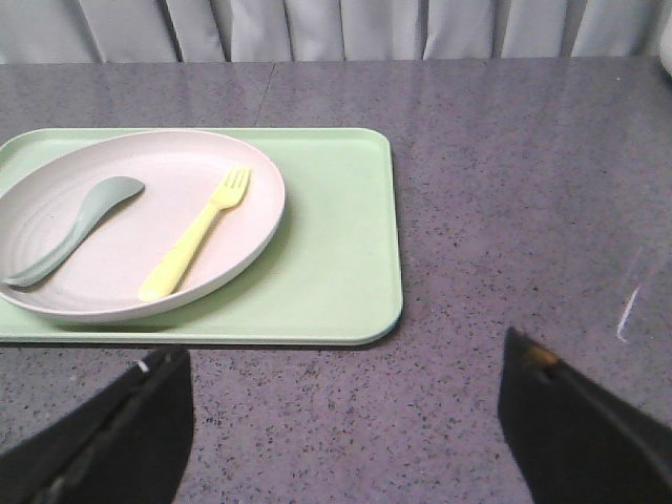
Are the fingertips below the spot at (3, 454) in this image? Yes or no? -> No.
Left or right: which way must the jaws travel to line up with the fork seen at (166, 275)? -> The answer is left.
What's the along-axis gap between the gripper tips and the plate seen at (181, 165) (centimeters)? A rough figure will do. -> 37 centimeters from the fingertips.
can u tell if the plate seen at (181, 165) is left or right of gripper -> I'm going with left.
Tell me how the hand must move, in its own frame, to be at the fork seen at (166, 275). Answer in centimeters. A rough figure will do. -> Measured from the fingertips in the gripper's own frame, the fork seen at (166, 275) lies 12 centimeters left, 8 centimeters down and 24 centimeters forward.
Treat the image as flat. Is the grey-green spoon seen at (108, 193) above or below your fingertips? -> In the image, the grey-green spoon seen at (108, 193) is above the fingertips.
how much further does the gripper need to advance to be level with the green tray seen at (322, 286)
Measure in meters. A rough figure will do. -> About 0.23 meters, forward only.
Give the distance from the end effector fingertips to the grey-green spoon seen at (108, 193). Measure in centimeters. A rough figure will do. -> About 36 centimeters from the grey-green spoon seen at (108, 193).
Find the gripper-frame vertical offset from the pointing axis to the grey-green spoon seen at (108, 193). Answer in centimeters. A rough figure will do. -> In the gripper's own frame, the vertical correction needed to align with the grey-green spoon seen at (108, 193) is 4 centimeters down.
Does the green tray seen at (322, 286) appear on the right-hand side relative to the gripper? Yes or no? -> No.
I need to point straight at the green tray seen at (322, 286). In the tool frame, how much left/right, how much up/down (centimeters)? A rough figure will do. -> To center the green tray seen at (322, 286) on the tool axis, the gripper moves 1 centimeter left and 9 centimeters down.
